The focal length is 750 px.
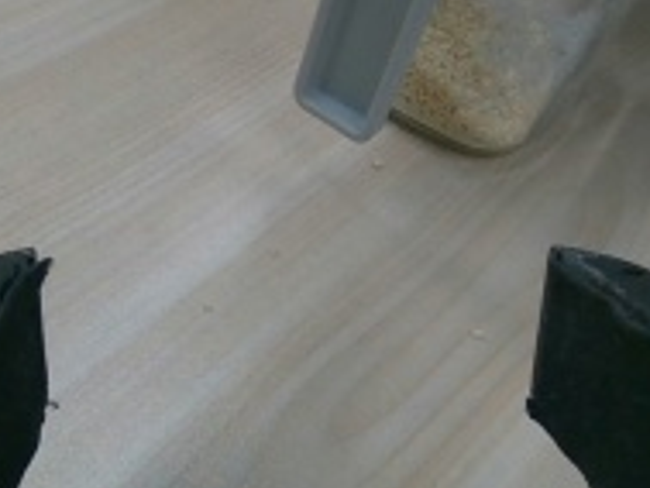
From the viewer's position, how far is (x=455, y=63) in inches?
7.44

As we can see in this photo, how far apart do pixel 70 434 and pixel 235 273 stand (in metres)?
0.051

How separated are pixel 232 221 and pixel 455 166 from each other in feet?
0.216

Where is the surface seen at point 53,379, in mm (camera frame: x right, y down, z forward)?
(-53, 26, 139)

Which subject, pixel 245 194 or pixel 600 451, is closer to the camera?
pixel 600 451

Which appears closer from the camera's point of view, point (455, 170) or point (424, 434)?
point (424, 434)

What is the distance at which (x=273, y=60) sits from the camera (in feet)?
0.710

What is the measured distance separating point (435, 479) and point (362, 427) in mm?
17

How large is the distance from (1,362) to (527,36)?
5.70 inches

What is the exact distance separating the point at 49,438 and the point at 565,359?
0.298 ft

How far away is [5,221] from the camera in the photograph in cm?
15.9

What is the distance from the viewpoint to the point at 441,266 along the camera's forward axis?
0.182m

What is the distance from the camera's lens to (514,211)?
199 mm

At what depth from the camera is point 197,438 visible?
0.459 feet

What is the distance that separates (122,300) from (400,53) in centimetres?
7.7

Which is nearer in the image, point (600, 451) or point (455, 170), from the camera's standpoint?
point (600, 451)

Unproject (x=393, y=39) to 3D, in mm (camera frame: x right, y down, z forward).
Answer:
(13, -41, 153)

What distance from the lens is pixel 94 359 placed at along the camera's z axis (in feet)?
0.474

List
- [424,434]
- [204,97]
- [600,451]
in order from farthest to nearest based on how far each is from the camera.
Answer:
1. [204,97]
2. [424,434]
3. [600,451]

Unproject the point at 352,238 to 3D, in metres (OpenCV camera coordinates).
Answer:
(0.006, -0.001, 0.181)

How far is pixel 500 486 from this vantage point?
0.150 m

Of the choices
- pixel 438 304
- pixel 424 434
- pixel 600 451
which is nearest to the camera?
pixel 600 451

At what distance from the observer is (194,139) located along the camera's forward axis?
0.618 ft
